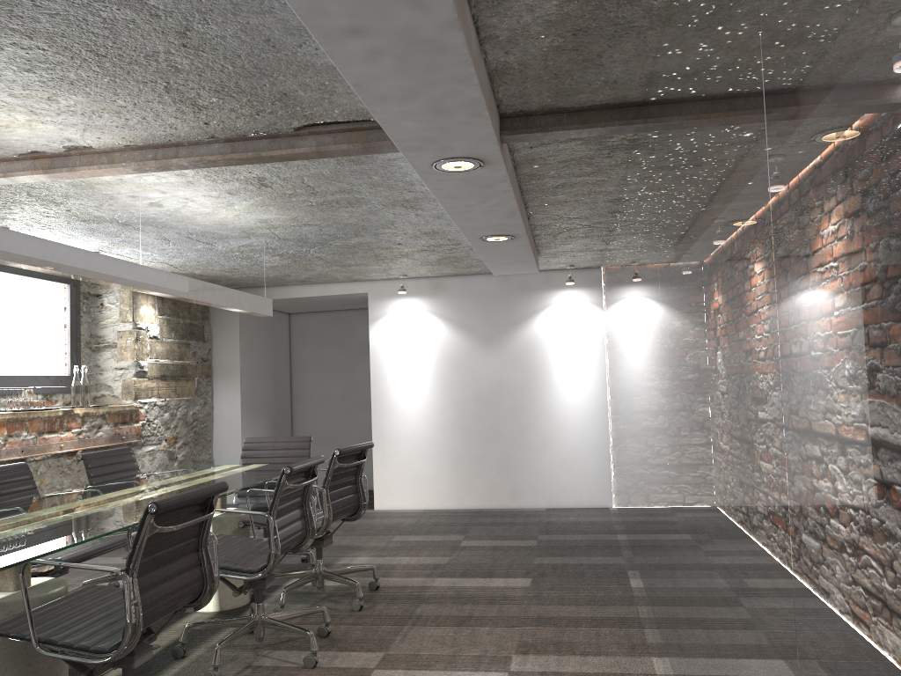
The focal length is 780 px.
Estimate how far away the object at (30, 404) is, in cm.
520.3
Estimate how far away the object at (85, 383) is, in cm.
569.6
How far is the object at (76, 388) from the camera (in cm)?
560.4
